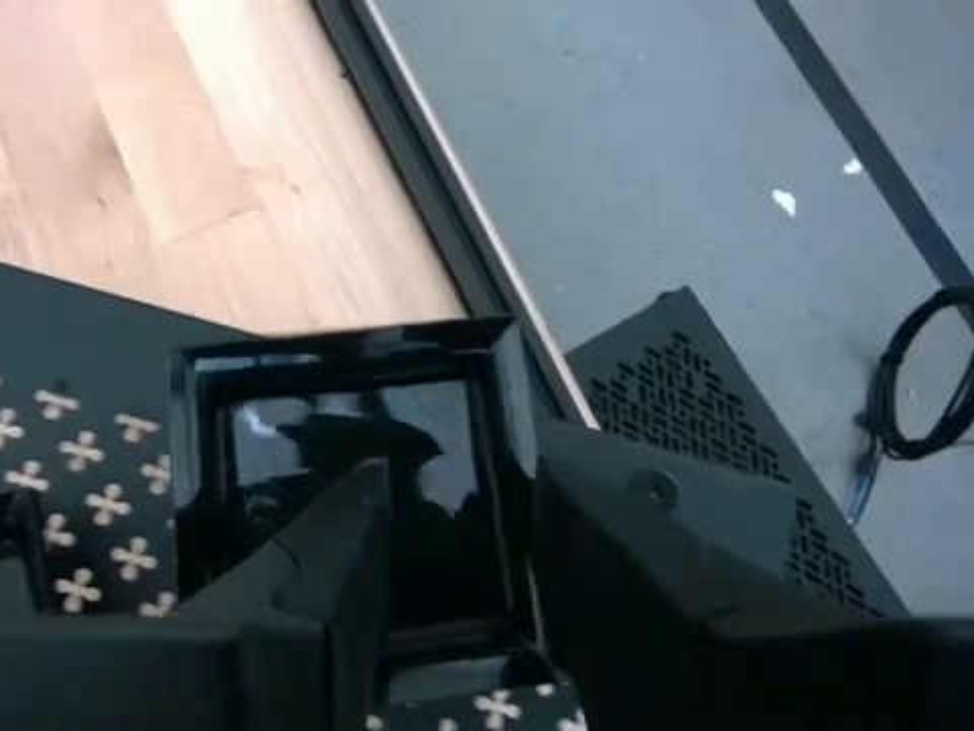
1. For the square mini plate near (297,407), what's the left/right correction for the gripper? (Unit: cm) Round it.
3 cm left, roughly.
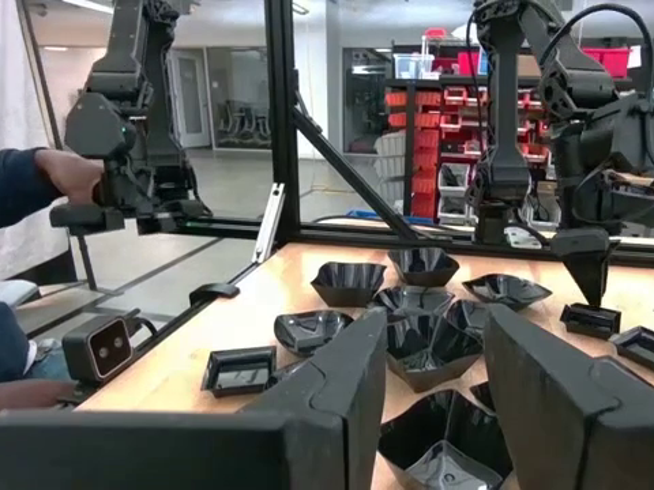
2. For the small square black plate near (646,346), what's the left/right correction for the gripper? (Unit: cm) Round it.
26 cm right, roughly.
